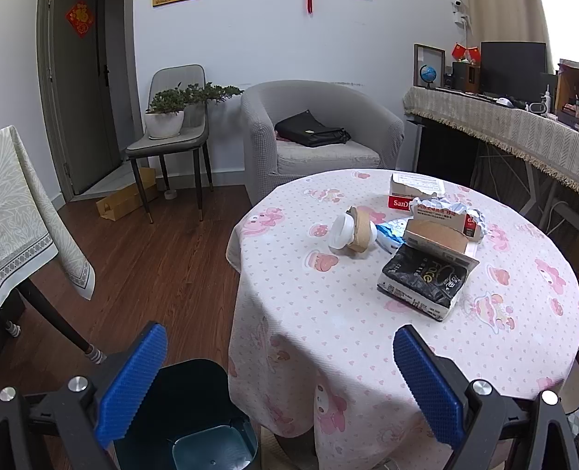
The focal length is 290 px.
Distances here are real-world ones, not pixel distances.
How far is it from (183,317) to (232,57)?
144.5 cm

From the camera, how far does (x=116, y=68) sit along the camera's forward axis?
206.2 centimetres

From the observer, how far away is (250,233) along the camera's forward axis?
34.0 centimetres

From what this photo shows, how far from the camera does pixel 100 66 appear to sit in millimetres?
1897

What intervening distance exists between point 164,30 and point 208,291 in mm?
1565

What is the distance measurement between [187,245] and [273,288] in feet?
3.581

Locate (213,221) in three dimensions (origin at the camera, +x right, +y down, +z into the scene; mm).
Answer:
(-393, -73, 1446)

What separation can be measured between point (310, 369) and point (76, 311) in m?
1.088

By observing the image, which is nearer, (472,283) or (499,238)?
(472,283)

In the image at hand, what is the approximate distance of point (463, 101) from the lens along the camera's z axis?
108.5 centimetres

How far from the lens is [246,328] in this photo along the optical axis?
0.274 meters

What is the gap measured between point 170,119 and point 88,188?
1377 millimetres

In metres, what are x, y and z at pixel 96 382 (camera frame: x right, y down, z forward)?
(-0.057, 0.044, 0.062)

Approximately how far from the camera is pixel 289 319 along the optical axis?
226 mm

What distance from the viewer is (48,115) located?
145.1 centimetres

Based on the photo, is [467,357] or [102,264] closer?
[467,357]

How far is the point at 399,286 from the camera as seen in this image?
23.4 cm

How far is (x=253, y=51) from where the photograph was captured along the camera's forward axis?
1.428 metres

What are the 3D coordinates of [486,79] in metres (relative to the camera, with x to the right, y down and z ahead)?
(1.261, -1.002, 1.288)

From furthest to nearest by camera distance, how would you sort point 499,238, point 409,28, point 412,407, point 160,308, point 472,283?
1. point 409,28
2. point 160,308
3. point 499,238
4. point 472,283
5. point 412,407

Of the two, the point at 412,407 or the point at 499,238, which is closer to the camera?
the point at 412,407

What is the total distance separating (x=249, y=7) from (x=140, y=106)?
3.034ft

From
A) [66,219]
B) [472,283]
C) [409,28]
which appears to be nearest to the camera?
[472,283]
